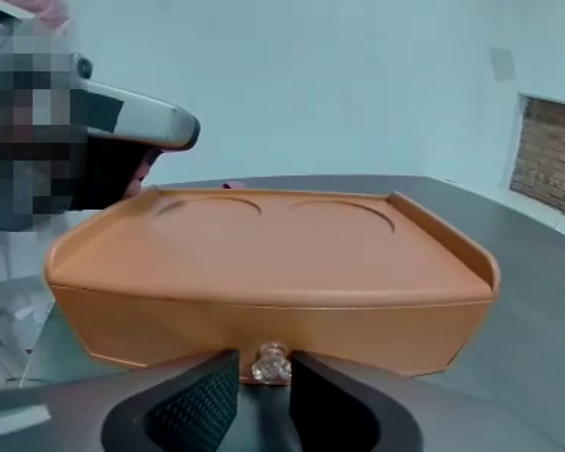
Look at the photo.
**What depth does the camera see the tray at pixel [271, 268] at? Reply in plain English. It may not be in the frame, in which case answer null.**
Roughly 110 millimetres from the viewpoint.

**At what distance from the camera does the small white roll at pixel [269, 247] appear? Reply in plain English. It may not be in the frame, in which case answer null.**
null

